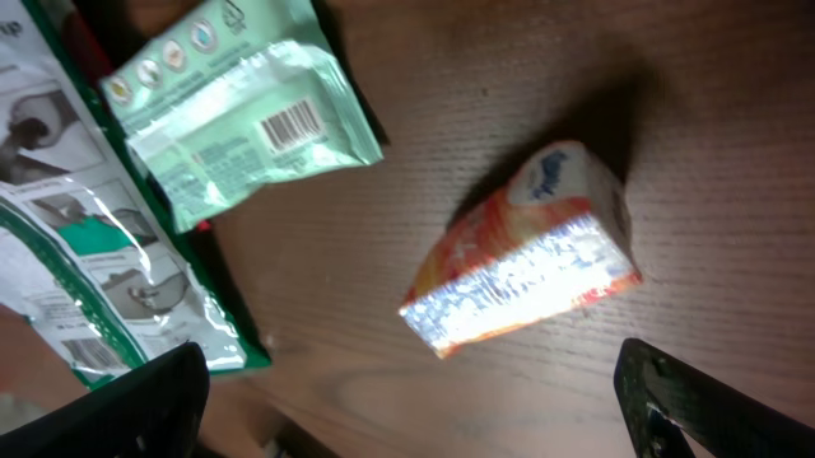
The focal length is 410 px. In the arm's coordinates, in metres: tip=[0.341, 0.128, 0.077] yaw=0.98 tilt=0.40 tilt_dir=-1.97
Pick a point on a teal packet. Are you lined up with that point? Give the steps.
Teal packet: at (233, 101)
Where the gripper would land: (452, 287)
Error right in the picture ≈ -0.104 m
Error up in the picture ≈ 0.041 m
Picture right, in the arm's axes = (cos(yaw), sin(yaw)) = (cos(0.98), sin(0.98)) = (0.557, 0.830)
Picture up, in the arm's axes = (-sin(yaw), cos(yaw)) = (-0.830, 0.557)
Move = error right × picture right + error up × picture up = -0.104 × (0.557, 0.830) + 0.041 × (-0.830, 0.557) = (-0.092, -0.063) m
Goal = tip + move = (0.341, 0.128) + (-0.092, -0.063) = (0.249, 0.065) m
Distance to move = √((-0.092)² + (-0.063)²) = 0.112 m
Lined up (within 0.02 m)? 0.112 ≥ 0.02, so no
